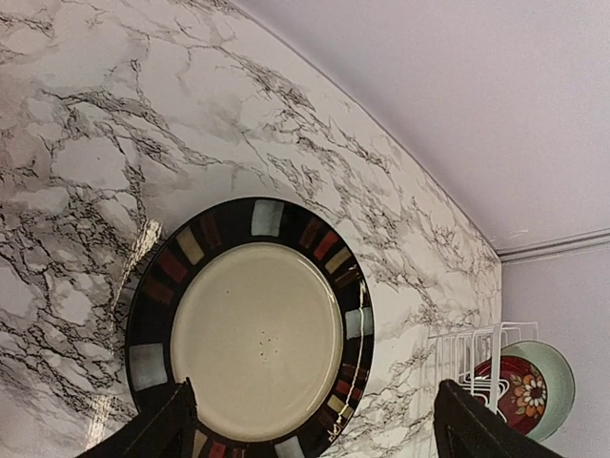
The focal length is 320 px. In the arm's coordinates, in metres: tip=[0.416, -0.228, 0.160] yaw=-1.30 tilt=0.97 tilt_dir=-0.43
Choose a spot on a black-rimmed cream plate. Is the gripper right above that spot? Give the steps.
Black-rimmed cream plate: at (251, 307)
Where the gripper would land: (176, 356)
Gap right in the image ≈ 0.060 m
Gap up in the image ≈ 0.036 m
Image right, in the arm's axes = (cos(yaw), sin(yaw)) = (cos(-1.30), sin(-1.30)) = (0.267, -0.964)
Image up, in the arm's axes = (-sin(yaw), cos(yaw)) = (0.964, 0.267)
Move = gap right * image right + gap up * image up = 0.060 * (0.267, -0.964) + 0.036 * (0.964, 0.267) = (0.051, -0.048) m
Target = tip + move = (0.416, -0.228) + (0.051, -0.048) = (0.467, -0.276) m
Distance to move = sqrt(0.051^2 + (-0.048)^2) = 0.070 m
Lined up (within 0.02 m)? 0.070 >= 0.02, so no
